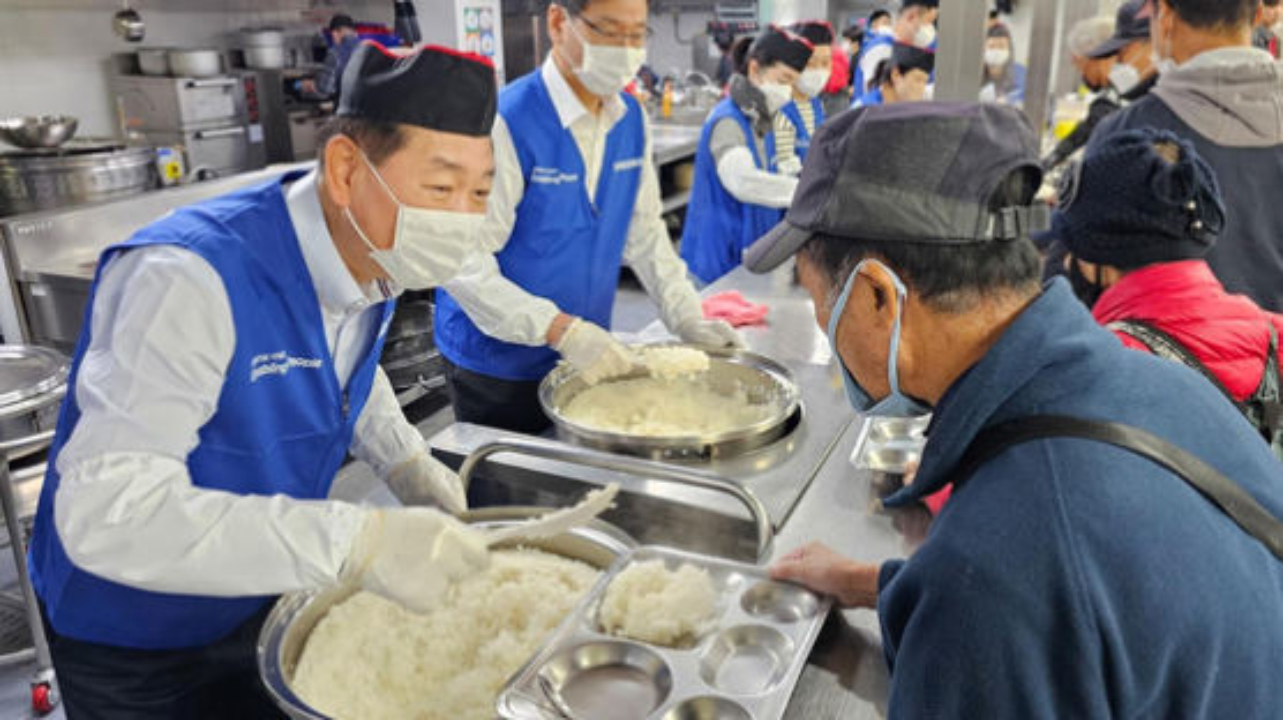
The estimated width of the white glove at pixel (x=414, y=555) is 0.1 metres.
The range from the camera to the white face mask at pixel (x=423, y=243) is 1.3 metres.
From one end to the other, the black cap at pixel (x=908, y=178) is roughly 0.3 metres.
